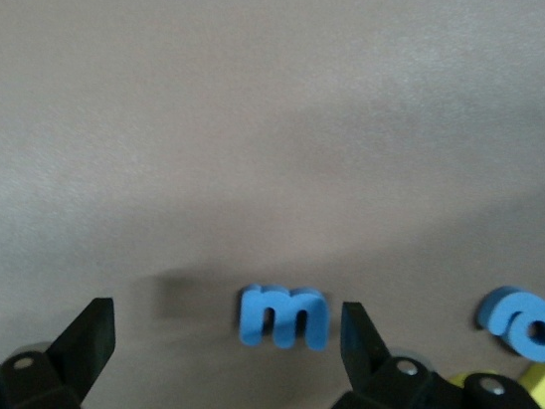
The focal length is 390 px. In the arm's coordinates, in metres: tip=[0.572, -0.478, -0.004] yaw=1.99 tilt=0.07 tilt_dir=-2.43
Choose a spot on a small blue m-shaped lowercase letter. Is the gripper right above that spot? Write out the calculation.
Small blue m-shaped lowercase letter: pixel (282, 316)
Spot straight below the gripper: (229, 317)
Offset right in the picture ≈ 0.023 m
Offset up in the picture ≈ 0.003 m
Picture right, in the arm's axes = (cos(yaw), sin(yaw)) = (cos(1.99), sin(1.99)) = (-0.407, 0.913)
Picture up, in the arm's axes = (-sin(yaw), cos(yaw)) = (-0.913, -0.407)
Move = offset right × picture right + offset up × picture up = 0.023 × (-0.407, 0.913) + 0.003 × (-0.913, -0.407) = (-0.012, 0.020) m
Target = tip + move = (0.572, -0.478) + (-0.012, 0.020) = (0.560, -0.458) m
Distance to move = √((-0.012)² + 0.020²) = 0.023 m
Lined up (within 0.02 m)? 0.023 ≥ 0.02, so no
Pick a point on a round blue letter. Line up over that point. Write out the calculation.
Round blue letter: pixel (528, 324)
Spot straight below the gripper: (229, 317)
Offset right in the picture ≈ 0.123 m
Offset up in the picture ≈ -0.002 m
Picture right, in the arm's axes = (cos(yaw), sin(yaw)) = (cos(1.99), sin(1.99)) = (-0.407, 0.913)
Picture up, in the arm's axes = (-sin(yaw), cos(yaw)) = (-0.913, -0.407)
Move = offset right × picture right + offset up × picture up = 0.123 × (-0.407, 0.913) + (-0.002) × (-0.913, -0.407) = (-0.048, 0.113) m
Target = tip + move = (0.572, -0.478) + (-0.048, 0.113) = (0.524, -0.365) m
Distance to move = √((-0.048)² + 0.113²) = 0.123 m
Already lined up (within 0.02 m)? 0.123 ≥ 0.02, so no
